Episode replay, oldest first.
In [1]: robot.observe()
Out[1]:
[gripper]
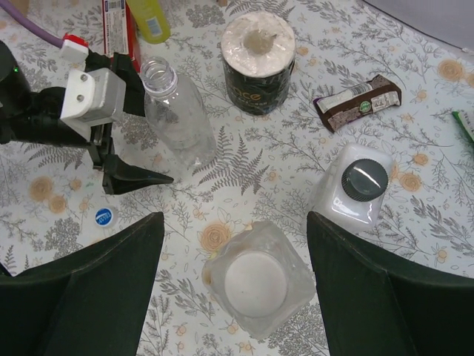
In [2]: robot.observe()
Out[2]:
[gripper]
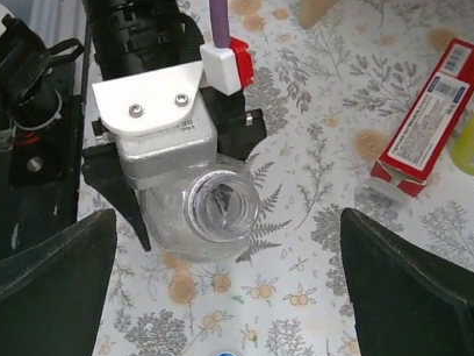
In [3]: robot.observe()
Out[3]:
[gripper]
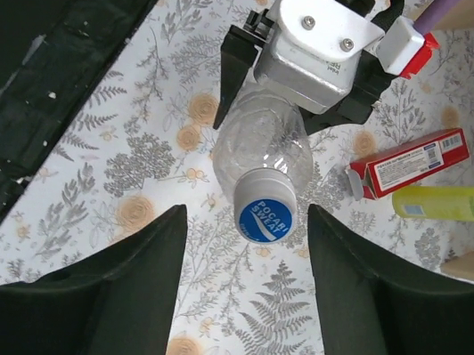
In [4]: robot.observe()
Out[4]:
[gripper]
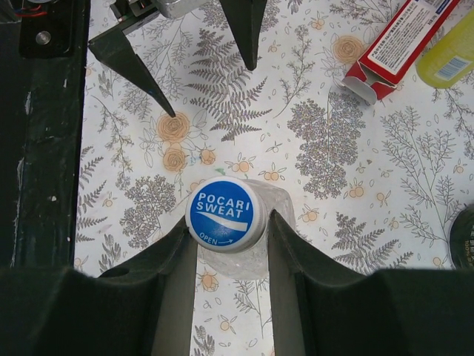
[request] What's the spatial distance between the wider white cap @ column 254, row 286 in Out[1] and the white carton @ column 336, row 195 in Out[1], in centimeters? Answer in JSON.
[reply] {"estimate_cm": 12.0}
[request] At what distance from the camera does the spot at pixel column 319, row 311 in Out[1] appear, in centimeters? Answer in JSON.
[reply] {"estimate_cm": 37.9}
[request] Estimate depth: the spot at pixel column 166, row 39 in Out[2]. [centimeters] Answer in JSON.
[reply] {"estimate_cm": 25.3}
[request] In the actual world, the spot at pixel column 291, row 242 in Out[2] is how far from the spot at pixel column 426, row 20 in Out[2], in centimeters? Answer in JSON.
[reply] {"estimate_cm": 34.8}
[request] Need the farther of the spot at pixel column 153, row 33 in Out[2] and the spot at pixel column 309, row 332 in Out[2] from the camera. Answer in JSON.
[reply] {"estimate": "spot at pixel column 309, row 332 in Out[2]"}
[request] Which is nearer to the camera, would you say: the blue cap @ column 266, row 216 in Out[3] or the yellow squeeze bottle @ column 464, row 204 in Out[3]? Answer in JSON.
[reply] {"estimate": "blue cap"}
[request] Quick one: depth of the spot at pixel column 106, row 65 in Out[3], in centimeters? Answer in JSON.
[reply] {"estimate_cm": 39.6}
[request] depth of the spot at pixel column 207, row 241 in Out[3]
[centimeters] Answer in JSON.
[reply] {"estimate_cm": 42.2}
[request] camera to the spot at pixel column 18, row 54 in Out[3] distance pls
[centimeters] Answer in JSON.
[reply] {"estimate_cm": 36.5}
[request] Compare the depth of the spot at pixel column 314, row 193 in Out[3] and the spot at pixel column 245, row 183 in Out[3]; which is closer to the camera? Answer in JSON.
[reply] {"estimate": "spot at pixel column 245, row 183 in Out[3]"}
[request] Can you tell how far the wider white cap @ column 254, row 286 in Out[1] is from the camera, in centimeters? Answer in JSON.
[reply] {"estimate_cm": 17.8}
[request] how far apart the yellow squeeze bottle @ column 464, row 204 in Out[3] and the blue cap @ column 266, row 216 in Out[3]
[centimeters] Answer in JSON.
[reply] {"estimate_cm": 34.4}
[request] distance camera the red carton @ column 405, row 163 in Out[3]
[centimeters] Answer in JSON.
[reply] {"estimate_cm": 47.2}
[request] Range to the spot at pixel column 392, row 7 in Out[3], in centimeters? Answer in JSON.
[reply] {"estimate_cm": 19.1}
